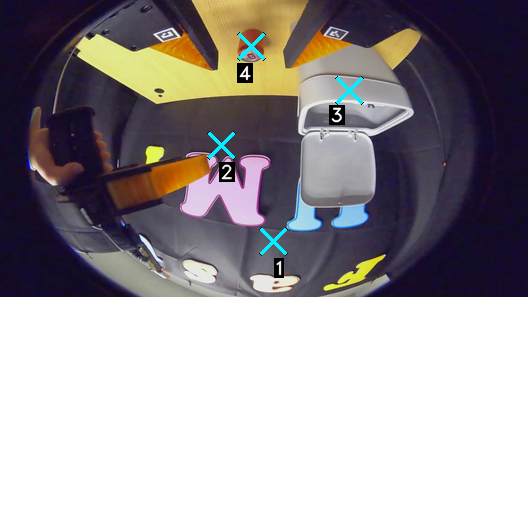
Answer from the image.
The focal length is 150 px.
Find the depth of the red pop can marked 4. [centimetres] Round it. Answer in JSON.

{"value_cm": 25}

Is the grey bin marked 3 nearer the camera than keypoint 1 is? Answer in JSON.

{"value": true}

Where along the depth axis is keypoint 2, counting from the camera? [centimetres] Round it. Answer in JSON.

{"value_cm": 59}

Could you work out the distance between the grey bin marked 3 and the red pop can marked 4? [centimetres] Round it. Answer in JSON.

{"value_cm": 24}

